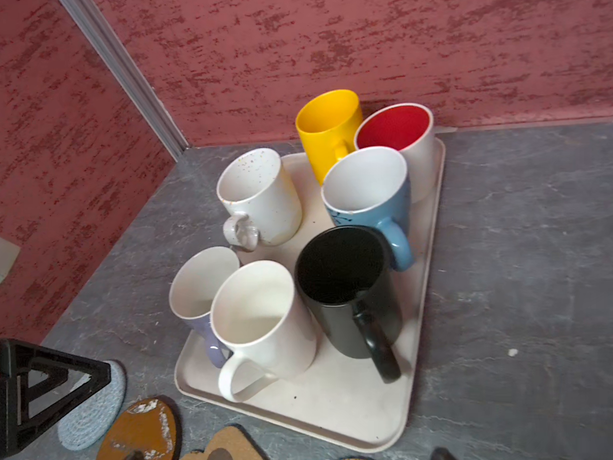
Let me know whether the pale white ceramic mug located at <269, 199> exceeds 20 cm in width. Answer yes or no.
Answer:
No.
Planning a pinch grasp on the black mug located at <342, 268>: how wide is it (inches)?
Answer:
2.9 in.
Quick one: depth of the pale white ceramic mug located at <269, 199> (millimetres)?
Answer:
399 mm.
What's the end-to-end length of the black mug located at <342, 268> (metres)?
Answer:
0.119 m.
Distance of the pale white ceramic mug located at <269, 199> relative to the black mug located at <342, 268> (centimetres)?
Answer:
12.3 cm.
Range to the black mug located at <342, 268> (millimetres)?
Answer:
344 mm.
